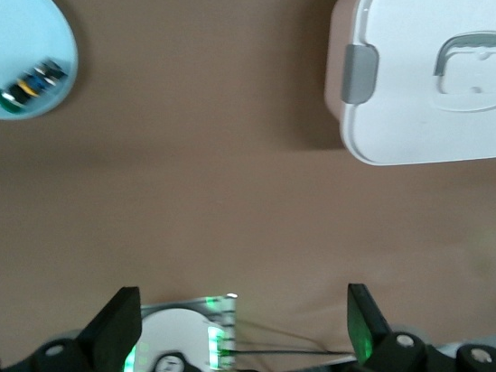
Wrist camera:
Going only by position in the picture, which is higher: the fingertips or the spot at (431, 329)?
the fingertips

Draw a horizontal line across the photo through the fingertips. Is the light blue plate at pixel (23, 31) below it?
no

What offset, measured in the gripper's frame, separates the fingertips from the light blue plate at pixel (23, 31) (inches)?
11.5 to the left, 7.7 up, 11.0 forward

